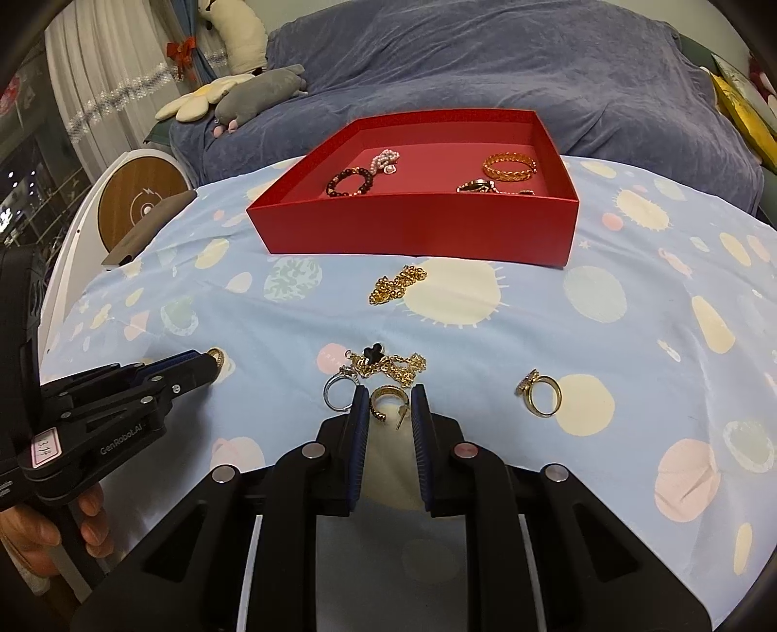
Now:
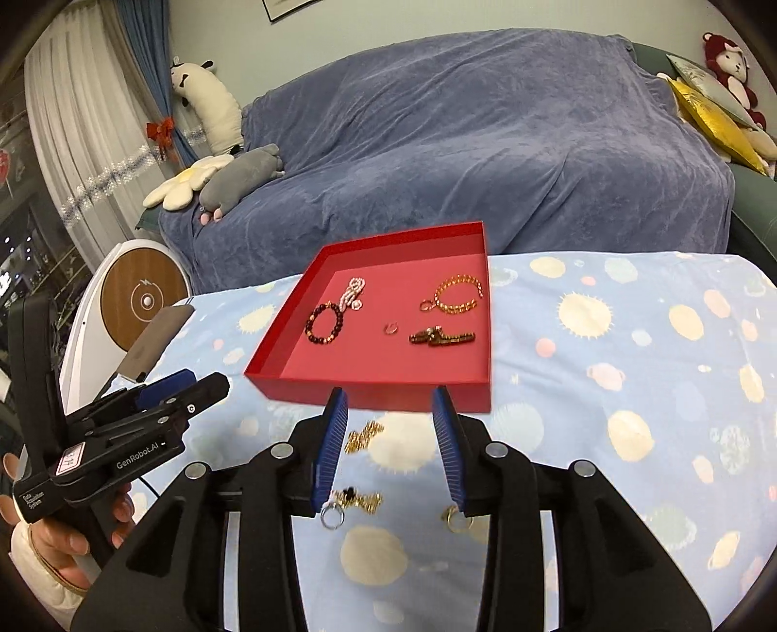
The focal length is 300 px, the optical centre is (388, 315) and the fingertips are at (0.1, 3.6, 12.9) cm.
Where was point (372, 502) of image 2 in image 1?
[409, 369]
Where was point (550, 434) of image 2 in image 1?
[633, 304]
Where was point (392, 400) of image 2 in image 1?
[437, 243]
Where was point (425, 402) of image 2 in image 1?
[482, 247]
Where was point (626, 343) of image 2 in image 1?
[687, 244]
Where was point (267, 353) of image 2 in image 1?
[282, 195]
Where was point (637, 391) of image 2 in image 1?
[705, 286]
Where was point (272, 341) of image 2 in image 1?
[289, 186]
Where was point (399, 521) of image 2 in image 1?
[451, 400]
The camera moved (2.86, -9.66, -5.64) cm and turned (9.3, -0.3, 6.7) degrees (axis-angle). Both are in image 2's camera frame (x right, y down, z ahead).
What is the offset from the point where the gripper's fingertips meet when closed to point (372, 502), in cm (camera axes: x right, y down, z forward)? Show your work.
Same point in image 1: (409, 369)
Lens distortion: too large to triangulate
Depth by eye ≈ 20.1 cm
Right of the camera ≈ -1.3 cm
Down from the camera ≈ 14.6 cm
From the fingertips = (right, down, depth) - fingertips = (-1.3, 14.6, 20.1) - (0.1, 3.6, 12.9) = (-1.4, 11.0, 7.2) cm
Between the fingers? no
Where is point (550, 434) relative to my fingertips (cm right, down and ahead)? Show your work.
Same point in image 1: (633, 304)
Lens distortion: too large to triangulate
Depth by eye ≈ 19.9 cm
Right of the camera ≈ 12.8 cm
Down from the camera ≈ 9.4 cm
From the fingertips = (right, down, depth) - fingertips = (12.8, 9.4, 19.9) - (0.1, 3.6, 12.9) = (12.7, 5.8, 7.0) cm
Between the fingers? no
